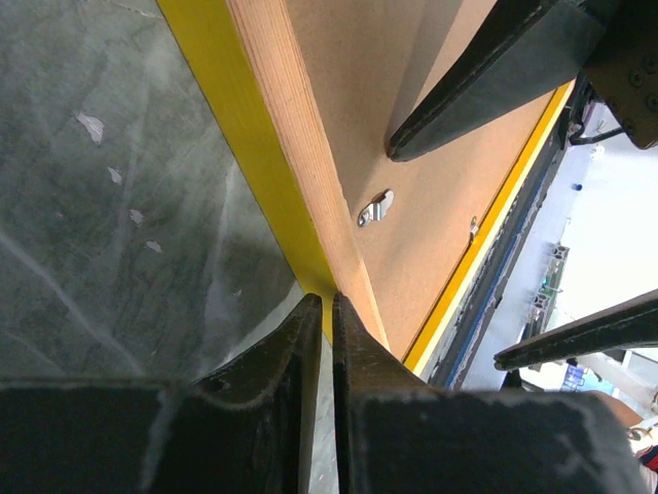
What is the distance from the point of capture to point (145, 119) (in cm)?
9.4

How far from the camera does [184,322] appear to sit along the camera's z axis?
0.120m

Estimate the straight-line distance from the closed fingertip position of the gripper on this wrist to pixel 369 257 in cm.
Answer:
3.8

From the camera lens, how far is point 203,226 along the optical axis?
0.115 meters

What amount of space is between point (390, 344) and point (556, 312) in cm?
94.3

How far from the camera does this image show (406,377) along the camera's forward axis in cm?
8.1

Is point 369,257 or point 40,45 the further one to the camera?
point 369,257

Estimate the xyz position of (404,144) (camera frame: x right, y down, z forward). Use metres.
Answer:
(0.026, -0.035, 0.151)

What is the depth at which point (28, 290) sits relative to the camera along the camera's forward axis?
8.5 cm

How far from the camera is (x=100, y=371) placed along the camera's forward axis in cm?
10.3

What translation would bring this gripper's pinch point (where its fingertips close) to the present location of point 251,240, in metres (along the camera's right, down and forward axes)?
(-0.022, -0.020, -0.017)

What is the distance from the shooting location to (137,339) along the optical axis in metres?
0.109

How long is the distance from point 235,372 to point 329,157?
0.194 feet

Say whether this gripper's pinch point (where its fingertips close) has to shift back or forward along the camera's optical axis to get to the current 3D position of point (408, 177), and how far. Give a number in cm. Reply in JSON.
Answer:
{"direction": "forward", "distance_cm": 3.7}

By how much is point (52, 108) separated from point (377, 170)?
4.26 inches

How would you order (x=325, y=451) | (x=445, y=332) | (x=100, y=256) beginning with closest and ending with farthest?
(x=100, y=256)
(x=325, y=451)
(x=445, y=332)

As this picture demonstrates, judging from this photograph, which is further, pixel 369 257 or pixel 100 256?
pixel 369 257

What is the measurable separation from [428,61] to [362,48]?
4.6cm

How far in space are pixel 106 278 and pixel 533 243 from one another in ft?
1.983

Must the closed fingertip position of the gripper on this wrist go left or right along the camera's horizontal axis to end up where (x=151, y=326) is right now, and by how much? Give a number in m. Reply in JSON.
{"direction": "left", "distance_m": 0.043}

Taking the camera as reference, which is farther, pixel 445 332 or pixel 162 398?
pixel 445 332

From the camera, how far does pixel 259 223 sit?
0.435 ft

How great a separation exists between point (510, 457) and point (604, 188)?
1547 millimetres

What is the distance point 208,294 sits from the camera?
124mm

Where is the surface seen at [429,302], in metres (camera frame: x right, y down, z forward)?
(0.059, 0.032, 0.257)

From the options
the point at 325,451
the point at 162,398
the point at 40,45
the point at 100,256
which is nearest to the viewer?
the point at 162,398

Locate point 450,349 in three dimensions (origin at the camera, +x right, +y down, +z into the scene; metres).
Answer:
(0.107, 0.090, 0.384)
